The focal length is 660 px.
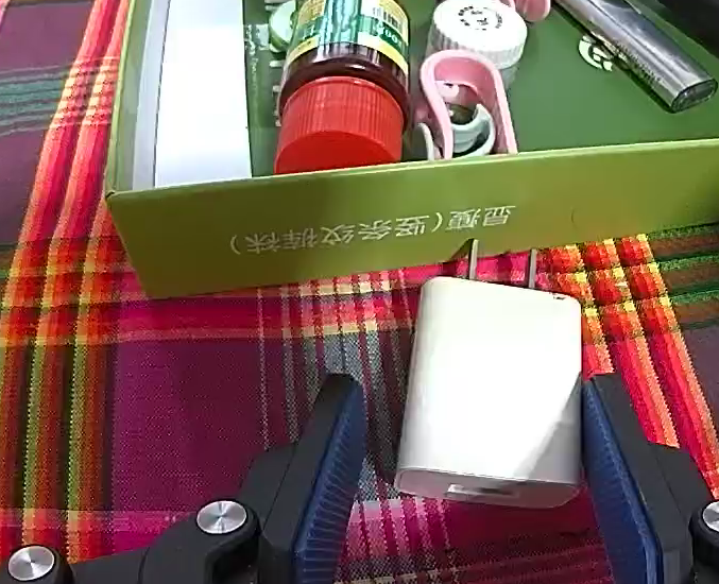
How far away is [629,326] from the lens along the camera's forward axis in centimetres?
14.2

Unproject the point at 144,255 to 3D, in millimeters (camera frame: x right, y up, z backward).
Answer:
(-43, 6, -125)

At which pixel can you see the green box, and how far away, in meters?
(469, 225), 0.136 meters

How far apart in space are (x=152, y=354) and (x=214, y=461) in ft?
0.09

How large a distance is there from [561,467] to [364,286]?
0.197ft

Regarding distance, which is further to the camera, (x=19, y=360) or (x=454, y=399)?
(x=19, y=360)

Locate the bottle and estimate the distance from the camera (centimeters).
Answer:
(347, 45), 13.8 centimeters

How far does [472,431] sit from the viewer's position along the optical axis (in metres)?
0.11

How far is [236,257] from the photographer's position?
13.1cm

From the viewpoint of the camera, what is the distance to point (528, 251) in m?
0.15

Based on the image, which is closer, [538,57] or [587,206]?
[587,206]

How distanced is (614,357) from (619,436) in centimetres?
4.6

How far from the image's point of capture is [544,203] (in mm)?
134

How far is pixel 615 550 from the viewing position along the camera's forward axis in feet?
0.28

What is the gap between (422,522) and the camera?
0.12m

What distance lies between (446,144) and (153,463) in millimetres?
92

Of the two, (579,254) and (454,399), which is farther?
(579,254)

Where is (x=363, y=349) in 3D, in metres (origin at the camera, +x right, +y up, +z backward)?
(0.001, -0.012, -0.138)

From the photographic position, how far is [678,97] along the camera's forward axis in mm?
173
